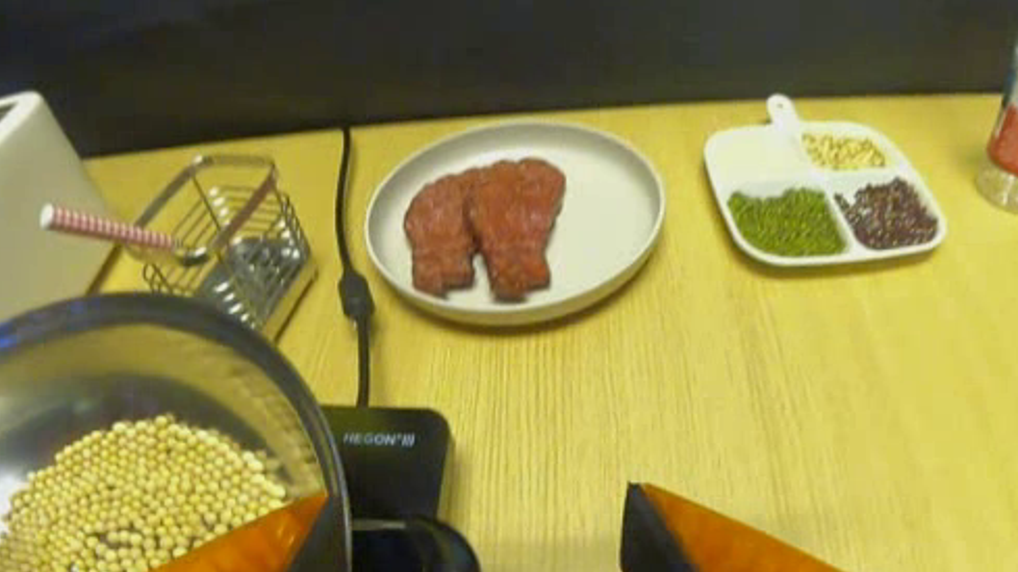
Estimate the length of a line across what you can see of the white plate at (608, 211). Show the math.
True size ≈ 20.0 cm
Edge pixels: (365, 223), (660, 223)
Size in the image = 660 - 365 = 295 px
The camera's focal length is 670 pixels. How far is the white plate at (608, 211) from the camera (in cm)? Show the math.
Distance from the camera = focal length * true size / size in the image = 670 * 20.0 / 295 = 45.4 cm
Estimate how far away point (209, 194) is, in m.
0.440
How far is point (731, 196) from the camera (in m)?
0.429
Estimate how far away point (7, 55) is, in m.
0.534
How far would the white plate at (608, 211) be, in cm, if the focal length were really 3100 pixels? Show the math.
Distance from the camera = focal length * true size / size in the image = 3100 * 20.0 / 295 = 210.2 cm
